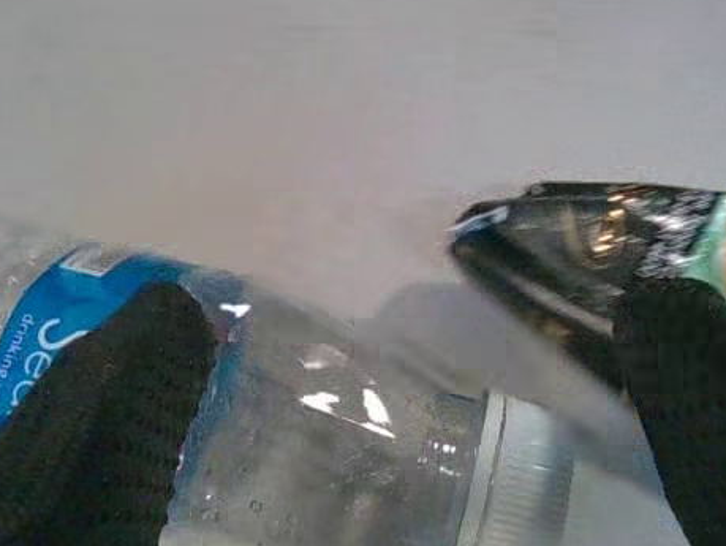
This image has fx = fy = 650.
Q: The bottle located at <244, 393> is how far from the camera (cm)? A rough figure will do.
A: 12 centimeters
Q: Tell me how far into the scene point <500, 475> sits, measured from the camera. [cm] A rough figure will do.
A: 11 centimeters
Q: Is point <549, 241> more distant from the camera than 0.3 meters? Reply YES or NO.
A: NO
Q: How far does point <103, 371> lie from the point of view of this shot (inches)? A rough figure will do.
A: 3 inches
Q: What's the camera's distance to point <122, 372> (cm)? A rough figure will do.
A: 7 centimeters
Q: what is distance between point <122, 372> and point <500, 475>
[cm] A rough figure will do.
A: 7 centimeters
